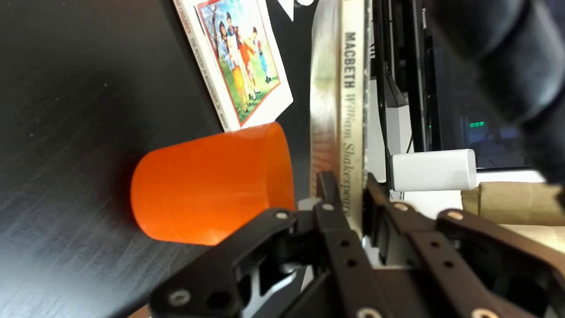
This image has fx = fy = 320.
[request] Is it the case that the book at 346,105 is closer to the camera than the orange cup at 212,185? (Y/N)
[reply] Y
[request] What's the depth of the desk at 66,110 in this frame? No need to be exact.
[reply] Maybe 17cm.
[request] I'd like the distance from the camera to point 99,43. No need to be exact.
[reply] 19cm.
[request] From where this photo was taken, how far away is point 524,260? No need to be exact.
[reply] The camera is 10cm from point 524,260.
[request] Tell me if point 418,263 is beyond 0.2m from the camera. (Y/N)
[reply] N
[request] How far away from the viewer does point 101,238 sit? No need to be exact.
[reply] I'd estimate 18cm.
